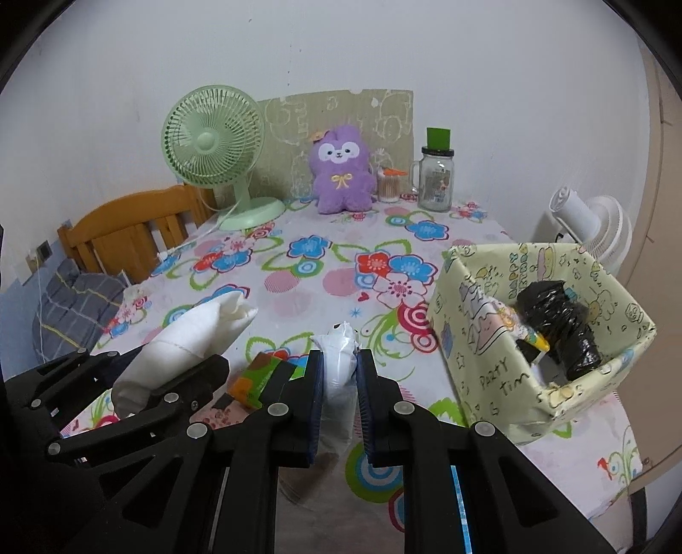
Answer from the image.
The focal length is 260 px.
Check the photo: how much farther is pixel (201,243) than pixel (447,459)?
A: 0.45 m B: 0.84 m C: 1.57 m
A: 0.45 m
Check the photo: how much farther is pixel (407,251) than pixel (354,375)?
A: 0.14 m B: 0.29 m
B: 0.29 m
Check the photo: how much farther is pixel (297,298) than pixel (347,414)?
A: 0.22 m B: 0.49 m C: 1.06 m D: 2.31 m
A: 0.22 m
